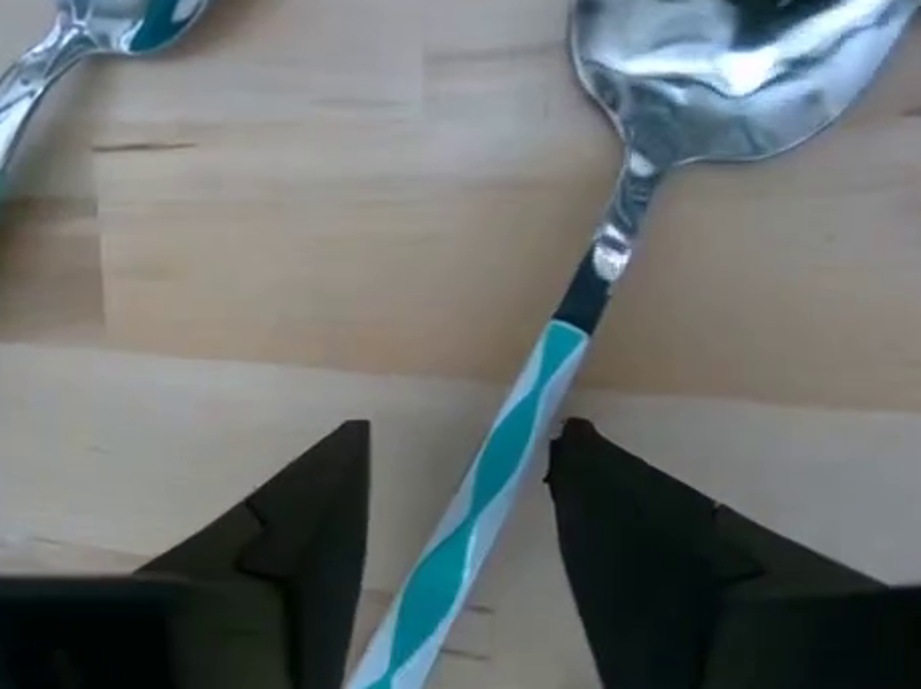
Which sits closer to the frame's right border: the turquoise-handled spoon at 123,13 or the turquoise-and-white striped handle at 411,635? the turquoise-and-white striped handle
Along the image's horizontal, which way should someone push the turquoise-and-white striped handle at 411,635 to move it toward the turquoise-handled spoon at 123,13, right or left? left
